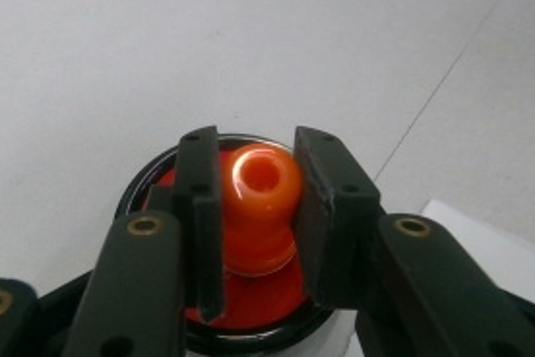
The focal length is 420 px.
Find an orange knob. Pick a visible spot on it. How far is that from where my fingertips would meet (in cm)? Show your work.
Where the fingertips would meet: at (245, 187), depth ≈ 10.8 cm
Orange knob: at (258, 169), depth ≈ 9.7 cm
Ahead = object depth - fingertip depth = 9.7 - 10.8 = -1.1 cm
Right of the fingertips ≈ 0.3 cm
Down from the fingertips ≈ -0.4 cm
Straight-line distance = sqrt(ahead^2 + right^2 + down^2) = sqrt((-1.1)^2 + 0.3^2 + (-0.4)^2) = 1.2 cm
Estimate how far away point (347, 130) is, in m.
0.152
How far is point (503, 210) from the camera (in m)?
0.137
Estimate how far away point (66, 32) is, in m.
0.175
